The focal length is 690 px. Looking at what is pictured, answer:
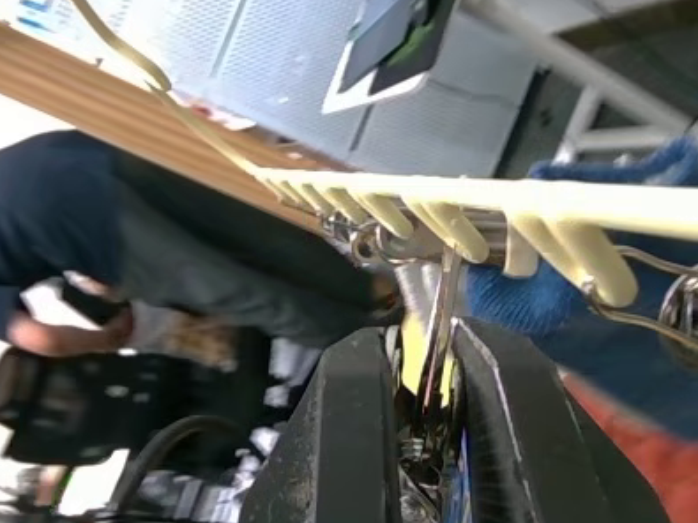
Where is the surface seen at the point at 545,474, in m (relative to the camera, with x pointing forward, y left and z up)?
(0.065, -0.019, -0.020)

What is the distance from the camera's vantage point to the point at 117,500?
0.763 ft

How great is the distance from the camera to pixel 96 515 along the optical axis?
8.95 inches

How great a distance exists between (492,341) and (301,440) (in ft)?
0.09

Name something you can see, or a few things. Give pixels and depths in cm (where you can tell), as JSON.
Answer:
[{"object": "person", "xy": [59, 241]}, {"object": "metal clip", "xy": [432, 433], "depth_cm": 9.6}]

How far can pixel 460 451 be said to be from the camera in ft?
0.32

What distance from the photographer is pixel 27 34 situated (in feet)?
1.59

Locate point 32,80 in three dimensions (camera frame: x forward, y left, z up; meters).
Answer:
(0.494, 0.224, 0.128)

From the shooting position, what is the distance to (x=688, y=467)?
35.1 cm

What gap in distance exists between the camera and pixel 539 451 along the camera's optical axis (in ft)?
0.22

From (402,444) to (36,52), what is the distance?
0.49 meters

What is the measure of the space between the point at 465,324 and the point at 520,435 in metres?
0.03

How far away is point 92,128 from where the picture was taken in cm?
51.9

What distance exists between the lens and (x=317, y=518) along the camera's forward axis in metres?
0.06
